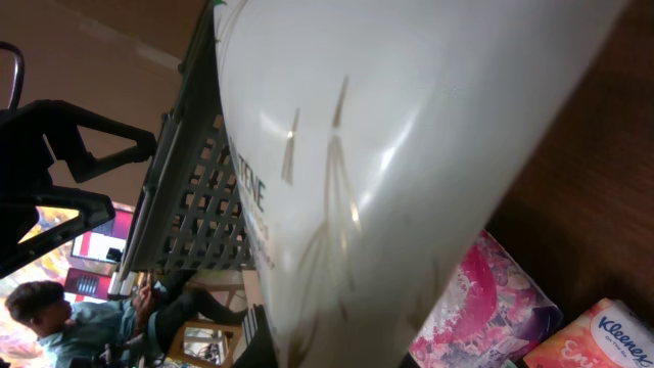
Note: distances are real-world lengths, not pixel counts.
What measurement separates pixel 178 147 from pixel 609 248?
1.316 ft

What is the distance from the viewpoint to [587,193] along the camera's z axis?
261 millimetres

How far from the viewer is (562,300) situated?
0.831 ft

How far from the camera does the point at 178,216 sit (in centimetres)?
42.1

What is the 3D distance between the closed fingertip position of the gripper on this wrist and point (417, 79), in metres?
0.067

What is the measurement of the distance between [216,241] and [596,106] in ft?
1.459

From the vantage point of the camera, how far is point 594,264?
0.797 feet

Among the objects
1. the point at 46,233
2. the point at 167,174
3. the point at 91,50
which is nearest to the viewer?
the point at 46,233

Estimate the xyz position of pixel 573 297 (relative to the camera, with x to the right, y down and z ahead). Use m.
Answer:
(0.189, 0.087, 0.248)

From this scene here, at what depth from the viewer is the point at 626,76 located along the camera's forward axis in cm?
26.1

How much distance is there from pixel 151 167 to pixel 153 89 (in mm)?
395

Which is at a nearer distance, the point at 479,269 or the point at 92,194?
the point at 92,194

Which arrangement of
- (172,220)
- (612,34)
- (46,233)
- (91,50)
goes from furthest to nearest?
(91,50), (172,220), (612,34), (46,233)

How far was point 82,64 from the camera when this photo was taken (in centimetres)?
63.2

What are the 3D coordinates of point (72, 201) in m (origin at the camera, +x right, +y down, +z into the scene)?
(-0.144, 0.011, 0.188)

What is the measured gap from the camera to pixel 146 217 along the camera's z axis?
394mm

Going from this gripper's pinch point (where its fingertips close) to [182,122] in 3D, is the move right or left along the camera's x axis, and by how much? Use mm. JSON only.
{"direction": "left", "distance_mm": 153}

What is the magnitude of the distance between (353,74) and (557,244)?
0.939 feet

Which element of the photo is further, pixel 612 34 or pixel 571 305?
pixel 612 34

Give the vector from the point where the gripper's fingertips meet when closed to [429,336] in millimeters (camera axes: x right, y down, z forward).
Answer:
(88, 93, 180)

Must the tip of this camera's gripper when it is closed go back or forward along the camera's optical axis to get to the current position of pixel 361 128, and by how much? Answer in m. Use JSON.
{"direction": "back", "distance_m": 0.035}

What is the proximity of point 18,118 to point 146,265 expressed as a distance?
0.836ft

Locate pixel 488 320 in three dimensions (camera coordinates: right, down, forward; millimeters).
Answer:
(43, 36, 86)

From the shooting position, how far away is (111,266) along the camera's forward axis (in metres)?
2.140

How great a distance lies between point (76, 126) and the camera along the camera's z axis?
0.260 m

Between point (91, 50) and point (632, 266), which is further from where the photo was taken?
point (91, 50)

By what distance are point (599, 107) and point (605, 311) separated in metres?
0.163
